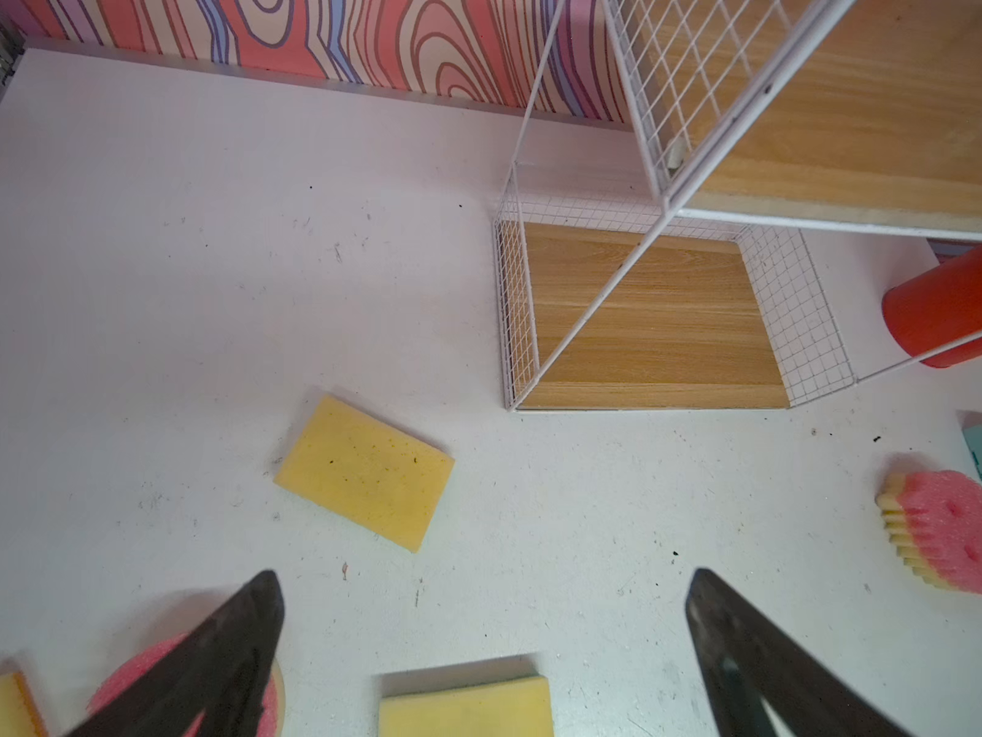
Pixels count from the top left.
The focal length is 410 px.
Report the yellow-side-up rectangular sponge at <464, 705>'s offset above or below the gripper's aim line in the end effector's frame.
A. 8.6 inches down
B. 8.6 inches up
A
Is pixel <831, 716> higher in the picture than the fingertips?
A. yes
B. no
B
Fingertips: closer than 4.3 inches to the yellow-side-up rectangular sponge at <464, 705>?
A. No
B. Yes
A
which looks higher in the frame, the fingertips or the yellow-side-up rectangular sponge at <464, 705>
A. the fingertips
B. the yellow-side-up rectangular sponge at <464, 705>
A
